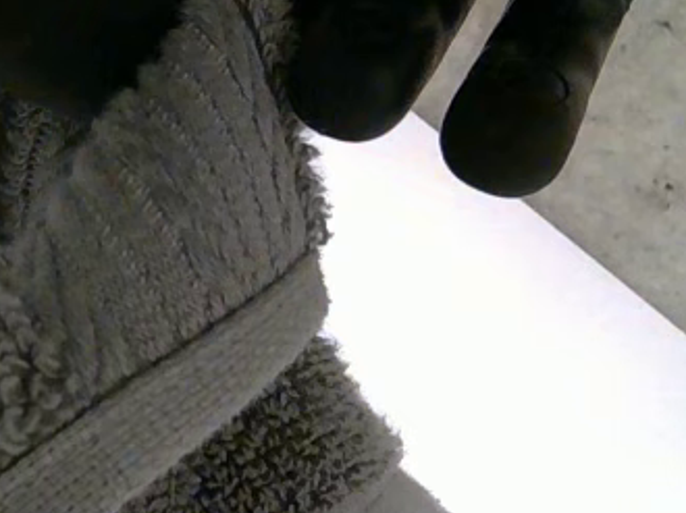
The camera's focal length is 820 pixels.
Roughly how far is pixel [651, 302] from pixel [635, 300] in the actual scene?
Close to 0.8 inches.

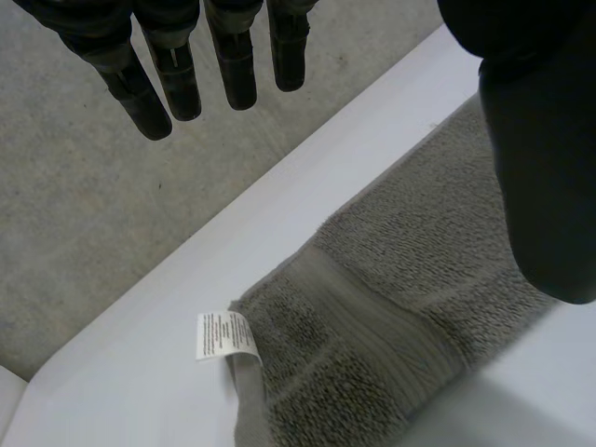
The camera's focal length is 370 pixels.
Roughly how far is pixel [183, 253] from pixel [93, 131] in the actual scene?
Close to 9.1 inches.

